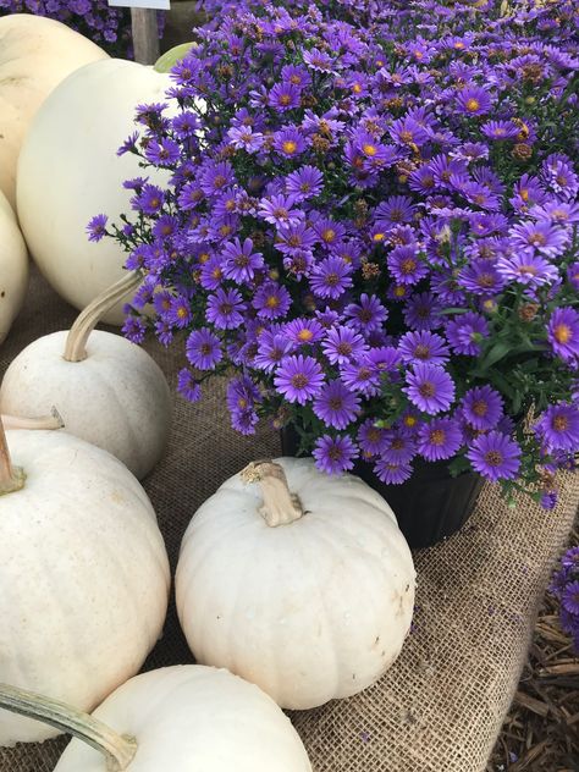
Q1. For a two-finger grasp, how wide is the pumpkin stem at <97, 315> in m?
A1. 0.017 meters, roughly.

Q2. Work out how far the white pumpkin at <83, 176> is from the camera's viewpoint. Give it in m.
A2. Approximately 1.195 meters.

Q3. Would a 0.07 meters slot accommodate the wooden post at <144, 36> widthwise?
A3. Yes.

Q4. In the real world, how wide is the purple flower at <495, 456> in m?
A4. About 0.038 meters across.

Q5. For this image, determine the depth of the purple flower at <495, 456>. Give it in m.
A5. That's 0.775 meters.

Q6. How much distance separates the camera from the pumpkin stem at <97, 315> in m?
A6. It's about 1.025 meters away.

Q7. longest dimension the pumpkin stem at <97, 315>
Give it in m.
A7. Roughly 0.104 meters.

